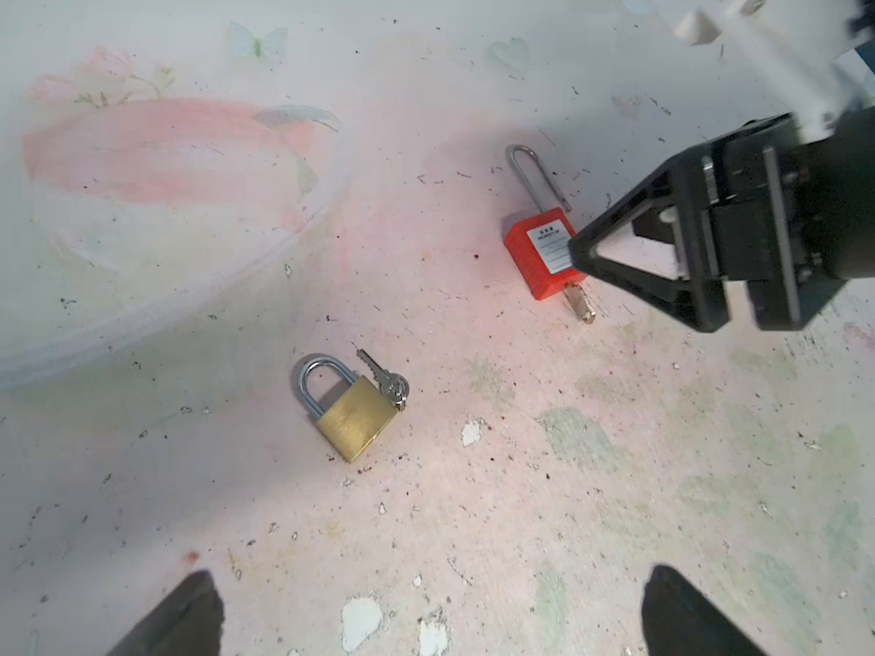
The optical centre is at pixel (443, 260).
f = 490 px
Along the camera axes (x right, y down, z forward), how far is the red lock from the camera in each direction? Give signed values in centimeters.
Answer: (6.8, -3.8, 30.9)
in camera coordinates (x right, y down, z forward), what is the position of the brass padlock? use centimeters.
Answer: (-3.5, 5.3, 25.8)
